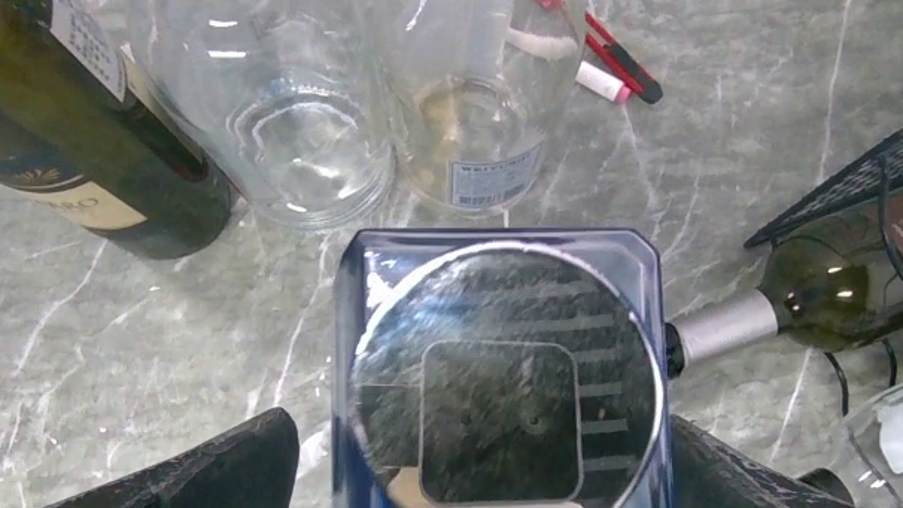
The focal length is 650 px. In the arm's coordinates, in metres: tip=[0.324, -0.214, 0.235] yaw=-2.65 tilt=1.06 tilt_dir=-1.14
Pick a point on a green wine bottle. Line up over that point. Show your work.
Green wine bottle: pixel (3, 82)
Spot straight below the gripper: (474, 423)
Error right in the picture ~ -0.148 m
Error up in the picture ~ 0.107 m
Picture right, in the arm's axes = (cos(yaw), sin(yaw)) = (cos(-2.65), sin(-2.65)) = (-0.882, -0.472)
Picture up, in the arm's axes = (-sin(yaw), cos(yaw)) = (0.472, -0.882)
Move = error right * picture right + error up * picture up = -0.148 * (-0.882, -0.472) + 0.107 * (0.472, -0.882) = (0.181, -0.025) m
Target = tip + move = (0.324, -0.214) + (0.181, -0.025) = (0.505, -0.239) m
Distance to move = sqrt(0.181**2 + (-0.025)**2) = 0.183 m
Lined up before the move (within 0.02 m)? 0.183 >= 0.02, so no
